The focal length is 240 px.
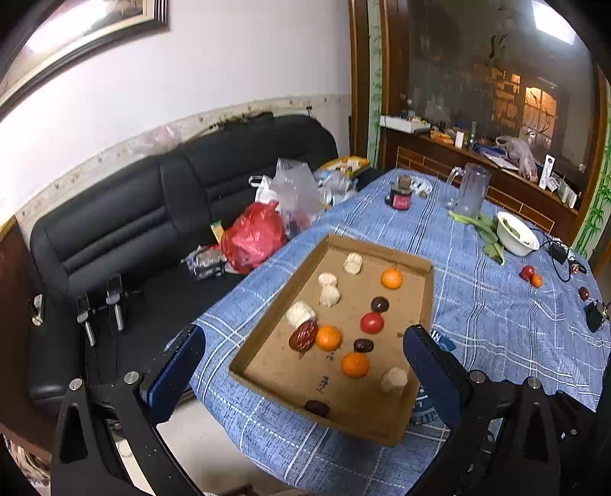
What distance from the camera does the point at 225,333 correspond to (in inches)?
11.72

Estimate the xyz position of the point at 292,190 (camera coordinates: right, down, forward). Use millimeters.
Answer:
(-43, -246, 840)

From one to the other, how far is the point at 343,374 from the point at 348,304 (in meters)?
0.114

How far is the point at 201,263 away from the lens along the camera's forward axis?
0.890 metres

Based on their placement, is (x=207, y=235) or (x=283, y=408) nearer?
(x=283, y=408)

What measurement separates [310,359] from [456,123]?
1.388 meters

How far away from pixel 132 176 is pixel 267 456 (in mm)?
1111

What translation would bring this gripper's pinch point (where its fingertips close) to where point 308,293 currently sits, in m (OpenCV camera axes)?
(0.007, 0.023, 0.237)

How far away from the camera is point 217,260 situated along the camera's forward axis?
89.6cm

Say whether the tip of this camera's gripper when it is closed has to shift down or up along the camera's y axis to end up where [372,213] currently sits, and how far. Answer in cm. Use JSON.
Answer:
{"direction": "up", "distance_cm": 14.0}

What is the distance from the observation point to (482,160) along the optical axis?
78.1 cm

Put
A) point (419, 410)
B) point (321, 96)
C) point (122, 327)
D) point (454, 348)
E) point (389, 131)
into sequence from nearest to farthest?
point (419, 410), point (454, 348), point (122, 327), point (389, 131), point (321, 96)

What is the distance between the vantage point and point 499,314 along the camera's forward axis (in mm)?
306

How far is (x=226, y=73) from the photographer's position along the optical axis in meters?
0.951

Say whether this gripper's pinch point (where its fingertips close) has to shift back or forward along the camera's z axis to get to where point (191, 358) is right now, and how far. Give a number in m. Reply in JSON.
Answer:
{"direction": "back", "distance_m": 0.047}

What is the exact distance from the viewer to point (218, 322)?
1.017ft

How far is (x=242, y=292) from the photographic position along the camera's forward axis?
0.361 metres

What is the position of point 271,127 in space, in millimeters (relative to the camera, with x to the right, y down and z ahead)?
(-181, -705, 1132)

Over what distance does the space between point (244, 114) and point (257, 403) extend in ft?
4.511

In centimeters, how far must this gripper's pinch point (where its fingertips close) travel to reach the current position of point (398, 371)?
17.9

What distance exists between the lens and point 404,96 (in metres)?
1.115

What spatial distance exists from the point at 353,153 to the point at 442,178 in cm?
71.7

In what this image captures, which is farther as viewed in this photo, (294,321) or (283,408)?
(294,321)

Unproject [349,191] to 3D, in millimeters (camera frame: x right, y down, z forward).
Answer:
(229, -333, 1149)

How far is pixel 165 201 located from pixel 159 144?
270mm

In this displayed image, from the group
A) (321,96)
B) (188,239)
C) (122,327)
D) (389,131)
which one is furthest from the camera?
(321,96)

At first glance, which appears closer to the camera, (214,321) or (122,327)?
(214,321)
